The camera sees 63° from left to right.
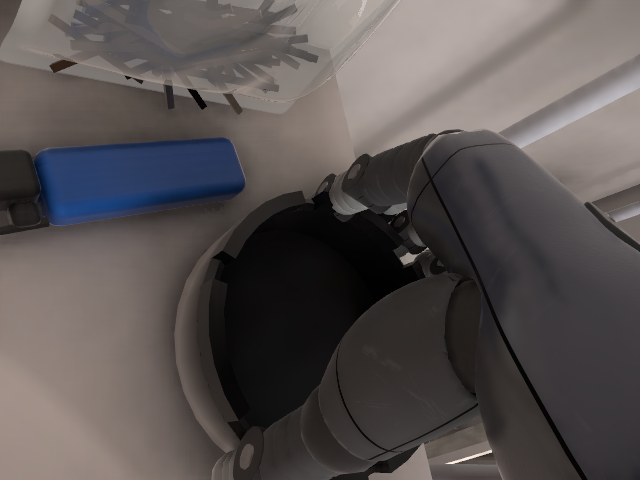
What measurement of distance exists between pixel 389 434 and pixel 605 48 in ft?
1.262

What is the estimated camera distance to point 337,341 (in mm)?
218

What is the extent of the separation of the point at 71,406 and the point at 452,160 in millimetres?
132

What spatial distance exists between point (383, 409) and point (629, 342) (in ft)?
0.160

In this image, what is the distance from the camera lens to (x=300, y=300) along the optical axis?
0.700 ft

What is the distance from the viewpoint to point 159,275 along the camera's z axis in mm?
187

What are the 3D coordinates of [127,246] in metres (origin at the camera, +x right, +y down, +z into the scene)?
(-0.068, 0.002, 0.184)

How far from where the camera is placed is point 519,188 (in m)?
0.107

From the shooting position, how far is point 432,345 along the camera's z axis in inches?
3.78

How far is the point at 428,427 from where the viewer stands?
104 mm

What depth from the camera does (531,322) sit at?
0.081m

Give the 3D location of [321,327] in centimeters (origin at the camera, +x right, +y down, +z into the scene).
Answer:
(0.1, 3.6, 21.5)

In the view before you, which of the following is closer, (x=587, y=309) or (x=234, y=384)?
(x=587, y=309)

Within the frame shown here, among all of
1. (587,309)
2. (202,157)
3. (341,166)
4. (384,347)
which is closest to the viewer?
(587,309)

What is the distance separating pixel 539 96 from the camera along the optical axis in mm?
443

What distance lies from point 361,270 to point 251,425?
0.269 ft

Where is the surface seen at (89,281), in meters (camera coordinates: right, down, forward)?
(-0.076, 0.014, 0.173)

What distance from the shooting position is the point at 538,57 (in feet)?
1.238

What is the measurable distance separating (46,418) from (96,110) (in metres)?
0.108

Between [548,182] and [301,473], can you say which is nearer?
[548,182]

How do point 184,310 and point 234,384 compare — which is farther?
point 184,310

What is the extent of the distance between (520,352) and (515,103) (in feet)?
1.355

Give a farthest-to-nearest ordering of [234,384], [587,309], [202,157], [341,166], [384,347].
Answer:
[341,166] → [202,157] → [234,384] → [384,347] → [587,309]
